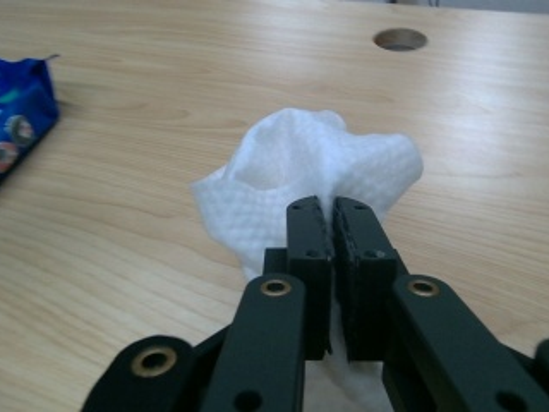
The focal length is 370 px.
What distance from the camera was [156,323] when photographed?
0.177 meters

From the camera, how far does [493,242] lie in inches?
7.23

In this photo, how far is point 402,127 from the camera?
9.96 inches

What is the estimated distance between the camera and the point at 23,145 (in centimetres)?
26.5

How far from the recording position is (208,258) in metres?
0.198

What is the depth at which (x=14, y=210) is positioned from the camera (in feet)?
0.790

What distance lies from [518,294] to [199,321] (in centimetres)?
14.7

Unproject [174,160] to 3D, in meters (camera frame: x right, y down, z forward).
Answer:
(-0.067, -0.031, 0.256)

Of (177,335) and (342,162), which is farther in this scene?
(177,335)

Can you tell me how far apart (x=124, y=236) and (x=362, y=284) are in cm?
17.6

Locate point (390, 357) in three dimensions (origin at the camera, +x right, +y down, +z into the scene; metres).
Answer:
(0.023, 0.030, 0.072)

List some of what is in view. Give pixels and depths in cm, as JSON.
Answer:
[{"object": "wipe", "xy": [311, 172], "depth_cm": 10.7}]

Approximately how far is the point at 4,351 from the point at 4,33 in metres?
0.423

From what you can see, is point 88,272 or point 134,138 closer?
point 88,272

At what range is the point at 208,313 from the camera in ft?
0.582

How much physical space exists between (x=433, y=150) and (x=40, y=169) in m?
0.266

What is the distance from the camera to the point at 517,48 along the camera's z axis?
30.9 cm

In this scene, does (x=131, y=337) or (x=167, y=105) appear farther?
(x=167, y=105)
